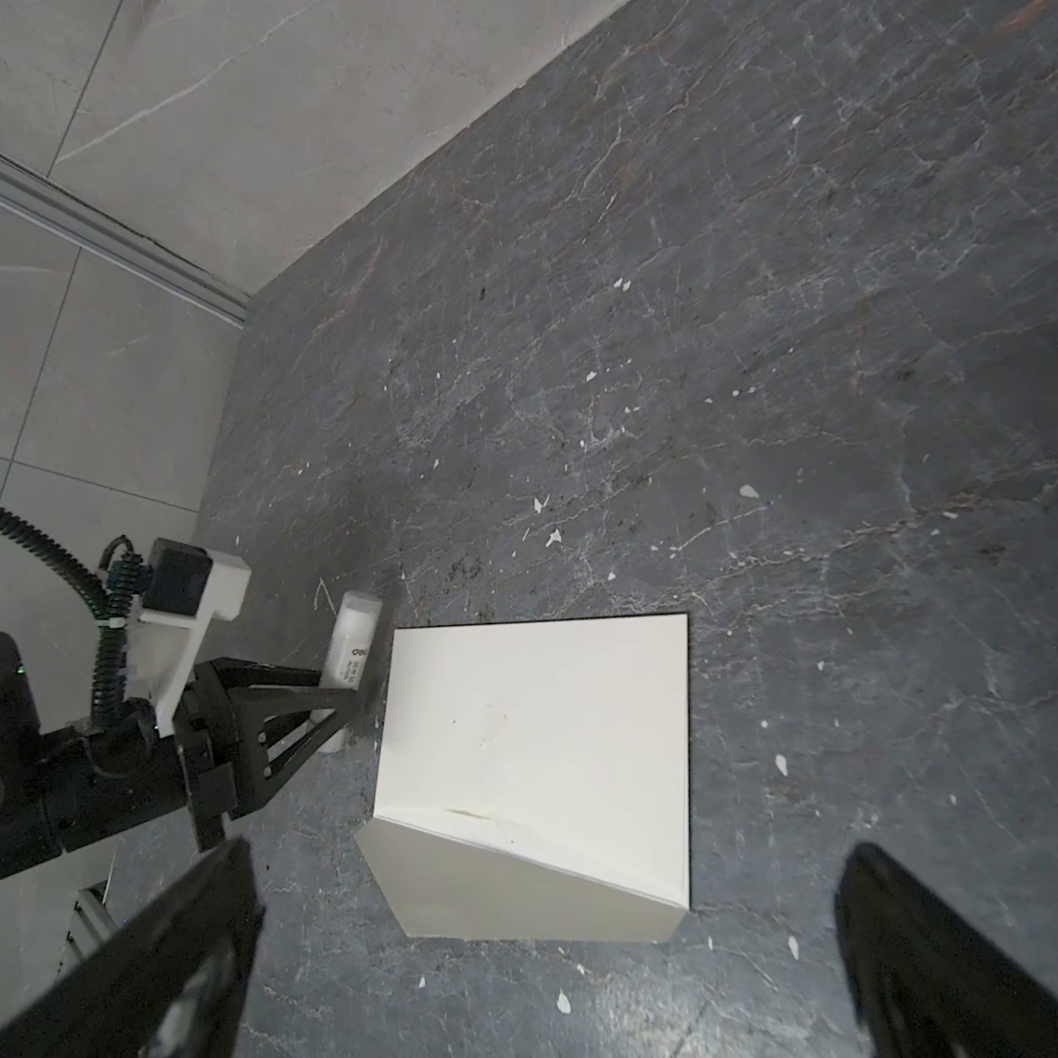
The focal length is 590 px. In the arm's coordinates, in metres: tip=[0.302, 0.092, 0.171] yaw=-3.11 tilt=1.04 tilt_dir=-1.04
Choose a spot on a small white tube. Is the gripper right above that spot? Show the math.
Small white tube: at (361, 607)
Where the gripper would land: (835, 822)
Error right in the picture ≈ -0.275 m
Error up in the picture ≈ 0.120 m
Picture right, in the arm's axes = (cos(yaw), sin(yaw)) = (cos(-3.11), sin(-3.11)) = (-1.000, -0.032)
Picture up, in the arm's axes = (-sin(yaw), cos(yaw)) = (0.032, -1.000)
Move = error right · picture right + error up · picture up = -0.275 · (-1.000, -0.032) + 0.120 · (0.032, -1.000) = (0.279, -0.111) m
Goal = tip + move = (0.302, 0.092) + (0.279, -0.111) = (0.581, -0.019) m
Distance to move = √(0.279² + (-0.111)²) = 0.300 m
Lined up (within 0.02 m)? 0.300 ≥ 0.02, so no
